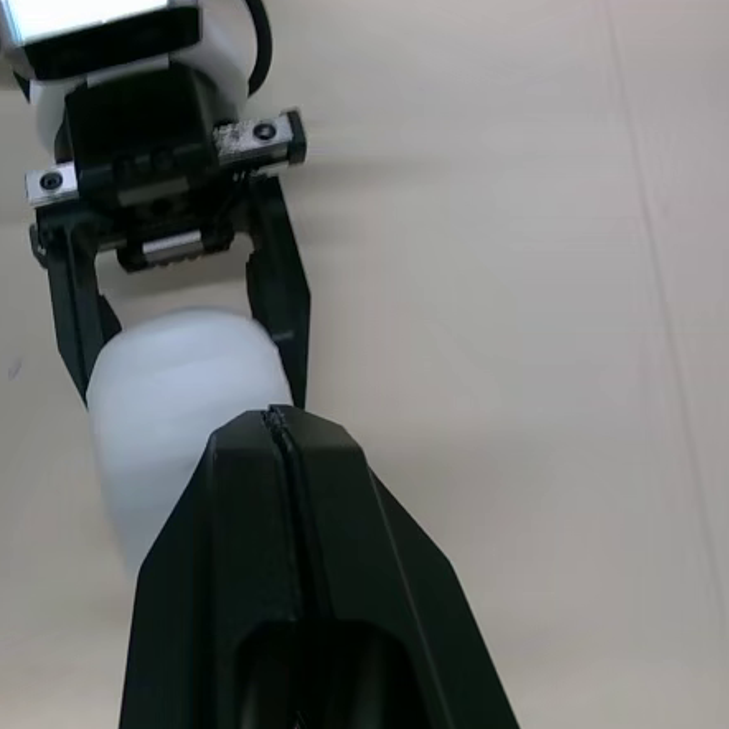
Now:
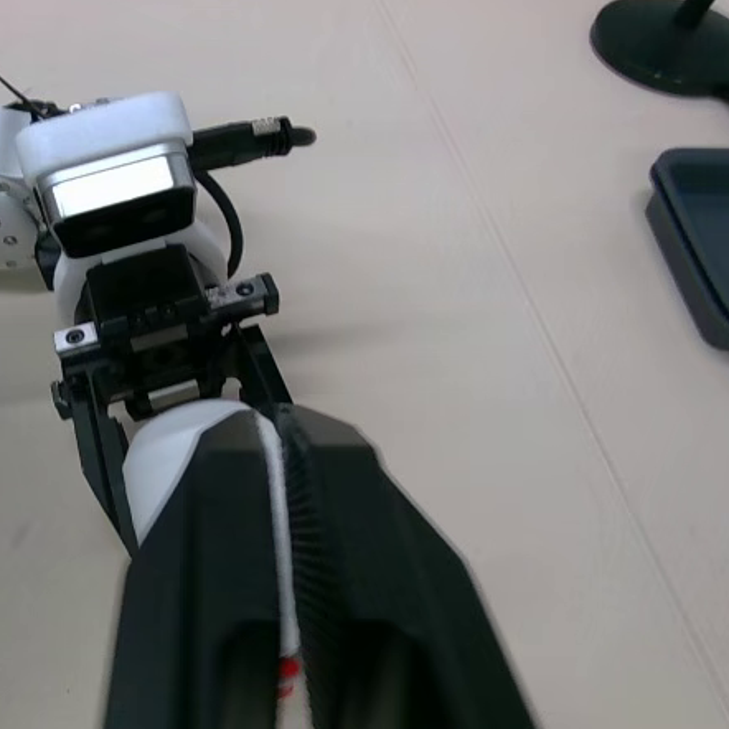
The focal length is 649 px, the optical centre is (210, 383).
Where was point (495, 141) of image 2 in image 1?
out of view
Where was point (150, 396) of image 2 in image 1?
[145, 248]
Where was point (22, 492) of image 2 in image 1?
[5, 335]
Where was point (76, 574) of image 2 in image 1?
[64, 429]
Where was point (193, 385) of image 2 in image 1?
[196, 237]
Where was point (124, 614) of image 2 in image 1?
on the gripper
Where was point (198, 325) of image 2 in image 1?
[203, 176]
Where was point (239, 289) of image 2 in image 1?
[258, 130]
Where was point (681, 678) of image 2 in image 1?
[672, 571]
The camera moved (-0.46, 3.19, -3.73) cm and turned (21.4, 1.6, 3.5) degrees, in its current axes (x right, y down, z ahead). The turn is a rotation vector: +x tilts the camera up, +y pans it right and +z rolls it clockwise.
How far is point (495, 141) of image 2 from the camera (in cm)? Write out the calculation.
In image 1: out of view, so can't triangulate
Depth ~ 38.8 cm
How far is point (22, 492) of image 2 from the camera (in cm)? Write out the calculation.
In image 1: (5, 335)
Lens distortion: small
Without the rotation = (5, 335) rotated by (-21.4, -1.6, -3.5) degrees = (-21, 598)
Disparity in y = 598 - 492 = 106 px
Pixels from centre = 598 - 383 = 215 px
Depth = (focal length * move down - pixels from centre * move ahead) / disparity = (649 * 3.19 - 215 * (-3.73)) / 106 = (2070.31 - (-801.95)) / 106 = 2872.26 / 106 = 27.1 cm
